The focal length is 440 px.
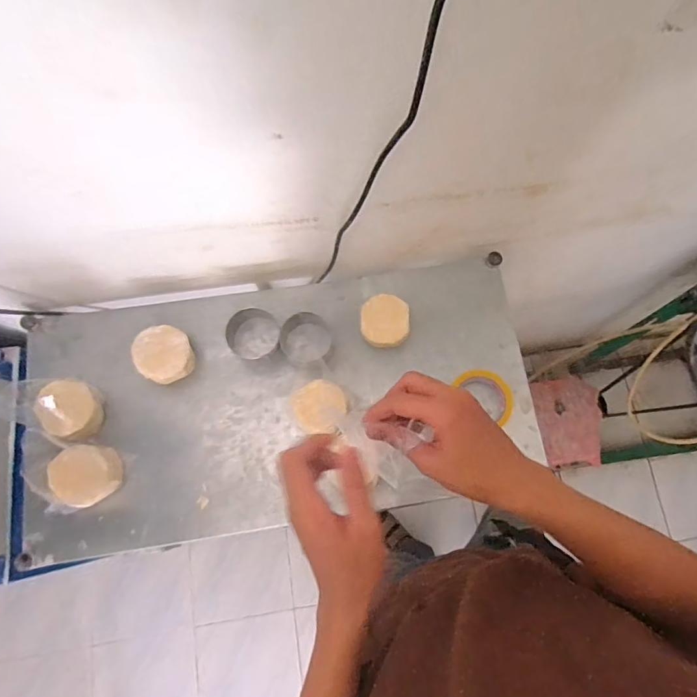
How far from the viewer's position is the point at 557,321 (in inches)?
53.90

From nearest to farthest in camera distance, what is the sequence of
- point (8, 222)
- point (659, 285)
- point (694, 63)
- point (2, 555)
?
point (694, 63), point (8, 222), point (2, 555), point (659, 285)

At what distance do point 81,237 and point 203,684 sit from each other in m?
1.308

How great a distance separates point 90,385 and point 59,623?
123.7 cm

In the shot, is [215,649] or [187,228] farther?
[215,649]

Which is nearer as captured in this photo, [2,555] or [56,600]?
[2,555]

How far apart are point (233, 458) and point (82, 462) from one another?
199mm

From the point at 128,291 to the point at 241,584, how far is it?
1077 millimetres

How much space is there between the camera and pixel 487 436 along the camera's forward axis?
0.357 meters

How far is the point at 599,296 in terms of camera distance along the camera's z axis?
1231 millimetres

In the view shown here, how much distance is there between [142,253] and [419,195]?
1.291ft

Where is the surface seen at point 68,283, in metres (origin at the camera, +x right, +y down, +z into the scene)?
(-0.421, -0.094, 0.720)

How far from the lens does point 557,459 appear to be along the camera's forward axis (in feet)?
3.899

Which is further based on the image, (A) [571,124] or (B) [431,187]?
(B) [431,187]

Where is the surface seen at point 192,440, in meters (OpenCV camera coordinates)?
(-0.239, 0.146, 0.697)

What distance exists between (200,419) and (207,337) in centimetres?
13.2

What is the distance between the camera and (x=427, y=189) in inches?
23.61

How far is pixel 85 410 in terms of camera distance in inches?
26.65

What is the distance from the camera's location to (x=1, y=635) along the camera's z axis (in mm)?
1446

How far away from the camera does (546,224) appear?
0.728m

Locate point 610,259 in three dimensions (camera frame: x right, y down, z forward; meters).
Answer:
(0.677, -0.227, 1.116)

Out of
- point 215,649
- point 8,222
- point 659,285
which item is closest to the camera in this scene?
point 8,222

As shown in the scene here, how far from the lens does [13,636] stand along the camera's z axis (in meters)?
1.444
